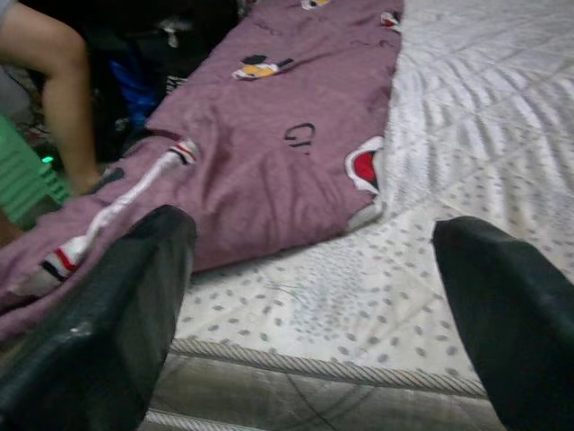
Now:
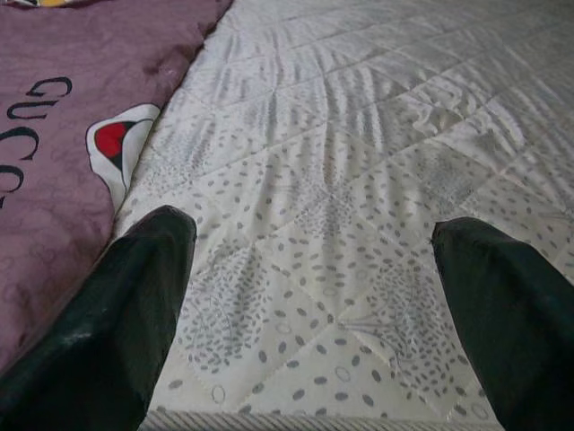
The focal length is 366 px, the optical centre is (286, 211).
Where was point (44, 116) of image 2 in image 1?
[307, 153]
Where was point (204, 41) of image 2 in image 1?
[392, 81]
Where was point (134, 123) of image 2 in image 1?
[374, 152]
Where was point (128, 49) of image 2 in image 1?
[342, 96]
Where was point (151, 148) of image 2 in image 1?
[386, 172]
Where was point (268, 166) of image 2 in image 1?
[501, 178]
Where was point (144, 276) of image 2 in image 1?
on the gripper
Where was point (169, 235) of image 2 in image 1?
on the gripper
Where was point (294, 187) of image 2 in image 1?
[536, 195]
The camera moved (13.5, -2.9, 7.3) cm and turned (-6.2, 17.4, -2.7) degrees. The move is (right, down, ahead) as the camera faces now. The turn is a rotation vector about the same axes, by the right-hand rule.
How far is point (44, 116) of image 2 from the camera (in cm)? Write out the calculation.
Same point in image 1: (307, 153)
Lens distortion: small
Without the rotation = (307, 153) rotated by (6.2, -17.4, 2.7) degrees = (197, 107)
Shift in x = 197 - 44 = 153 px
Pixels from centre = 197 - 286 = -89 px
Depth = (focal length · move right - pixels from centre · move ahead) / shift = (366 · 13.5 - (-89) · 7.3) / 153 = (4941 - (-649.7)) / 153 = 5590.7 / 153 = 36.5 cm
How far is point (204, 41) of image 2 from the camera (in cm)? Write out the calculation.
Same point in image 1: (392, 81)
Lens distortion: small
Without the rotation = (392, 81) rotated by (6.2, -17.4, 2.7) degrees = (287, 44)
Shift in x = 287 - 204 = 83 px
Pixels from centre = 287 - 286 = 1 px
Depth = (focal length · move right - pixels from centre · move ahead) / shift = (366 · 13.5 - 1 · 7.3) / 83 = (4941 - 7.3) / 83 = 4933.7 / 83 = 59.4 cm
